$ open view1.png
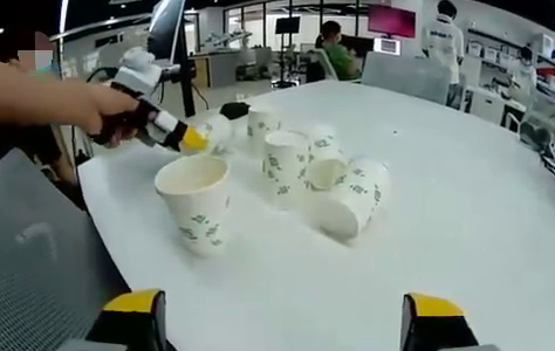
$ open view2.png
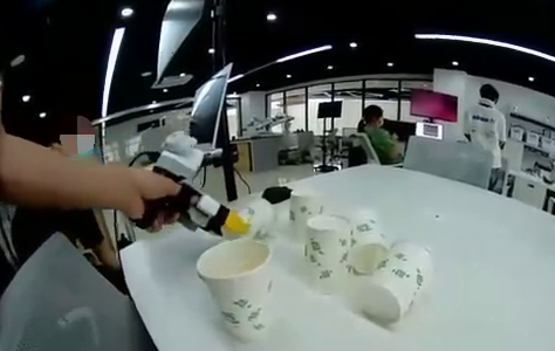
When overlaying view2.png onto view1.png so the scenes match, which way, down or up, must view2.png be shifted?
Up

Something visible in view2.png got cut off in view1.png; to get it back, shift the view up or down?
Up

